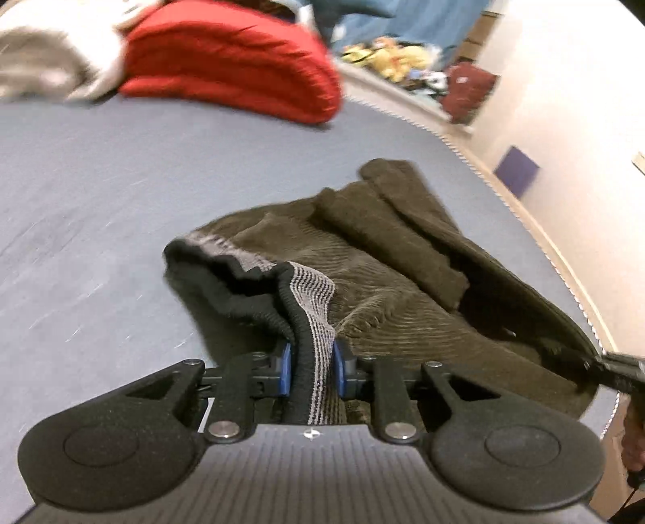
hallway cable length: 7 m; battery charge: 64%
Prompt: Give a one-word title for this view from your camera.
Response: Laundry

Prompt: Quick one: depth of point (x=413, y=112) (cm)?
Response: 130.3cm

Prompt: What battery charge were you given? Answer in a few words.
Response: 64%

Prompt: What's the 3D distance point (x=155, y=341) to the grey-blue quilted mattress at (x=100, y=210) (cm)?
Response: 20.8cm

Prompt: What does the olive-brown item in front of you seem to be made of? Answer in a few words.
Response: ribbed fabric, like corduroy

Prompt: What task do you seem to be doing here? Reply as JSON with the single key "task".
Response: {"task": "folding or arranging a garment"}

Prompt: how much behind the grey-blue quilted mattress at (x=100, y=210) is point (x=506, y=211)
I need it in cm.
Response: 69.0cm

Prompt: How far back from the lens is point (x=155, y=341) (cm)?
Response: 24.9cm

